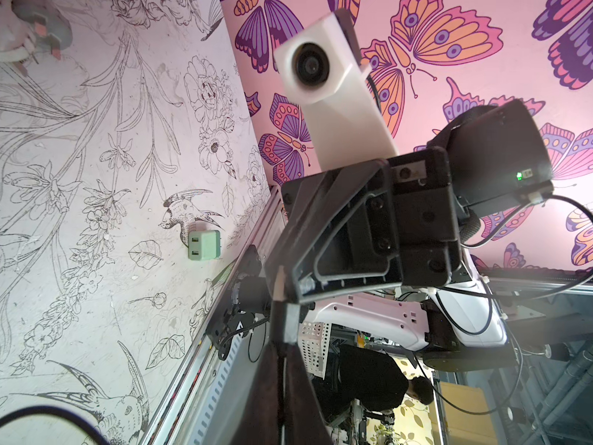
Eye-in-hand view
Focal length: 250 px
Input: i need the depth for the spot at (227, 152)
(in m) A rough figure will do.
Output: 0.47 m
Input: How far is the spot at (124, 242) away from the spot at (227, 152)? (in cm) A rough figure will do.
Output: 25 cm
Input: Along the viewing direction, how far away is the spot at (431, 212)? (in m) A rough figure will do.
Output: 0.14 m
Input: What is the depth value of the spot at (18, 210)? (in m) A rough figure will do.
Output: 0.18 m
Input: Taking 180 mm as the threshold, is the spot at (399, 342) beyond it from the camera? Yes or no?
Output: yes
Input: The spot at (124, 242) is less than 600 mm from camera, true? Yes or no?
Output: yes
